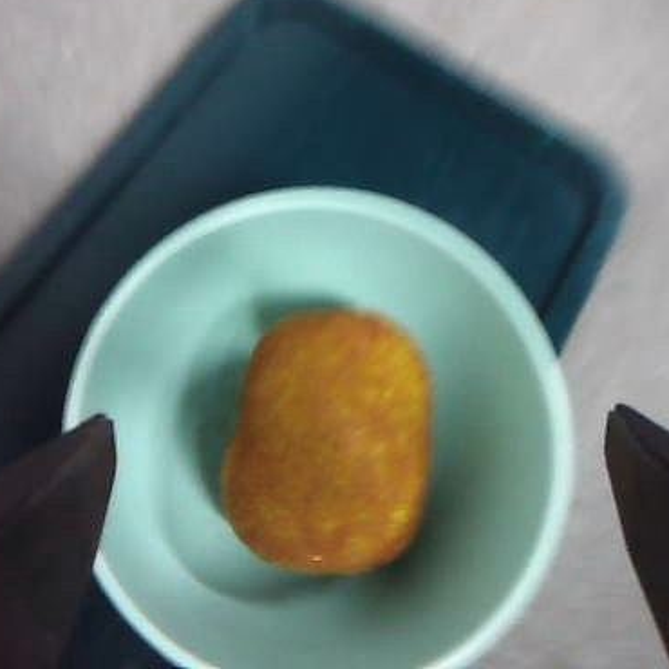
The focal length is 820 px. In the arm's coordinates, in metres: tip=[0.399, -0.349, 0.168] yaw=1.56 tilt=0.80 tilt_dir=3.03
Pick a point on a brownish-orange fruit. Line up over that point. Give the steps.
Brownish-orange fruit: at (324, 438)
Going straight down, the gripper lands at: (334, 507)
Gap right in the picture: about -0.002 m
Gap up in the picture: about 0.017 m
Picture right, in the arm's axes = (cos(yaw), sin(yaw)) = (cos(1.56), sin(1.56)) = (0.011, 1.000)
Picture up, in the arm's axes = (-sin(yaw), cos(yaw)) = (-1.000, 0.011)
Move = gap right * picture right + gap up * picture up = -0.002 * (0.011, 1.000) + 0.017 * (-1.000, 0.011) = (-0.017, -0.002) m
Target = tip + move = (0.399, -0.349) + (-0.017, -0.002) = (0.382, -0.351) m
Distance to move = sqrt((-0.017)^2 + (-0.002)^2) = 0.017 m
Already lined up (within 0.02 m)? 0.017 < 0.02, so yes
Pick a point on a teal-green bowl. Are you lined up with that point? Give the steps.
Teal-green bowl: at (494, 346)
Going straight down, the gripper lands at: (334, 507)
Gap right in the picture: about 0.045 m
Gap up in the picture: about 0.044 m
Picture right, in the arm's axes = (cos(yaw), sin(yaw)) = (cos(1.56), sin(1.56)) = (0.011, 1.000)
Picture up, in the arm's axes = (-sin(yaw), cos(yaw)) = (-1.000, 0.011)
Move = gap right * picture right + gap up * picture up = 0.045 * (0.011, 1.000) + 0.044 * (-1.000, 0.011) = (-0.044, 0.045) m
Target = tip + move = (0.399, -0.349) + (-0.044, 0.045) = (0.355, -0.304) m
Distance to move = sqrt((-0.044)^2 + 0.045^2) = 0.063 m
Lined up (within 0.02 m)? 0.063 >= 0.02, so no
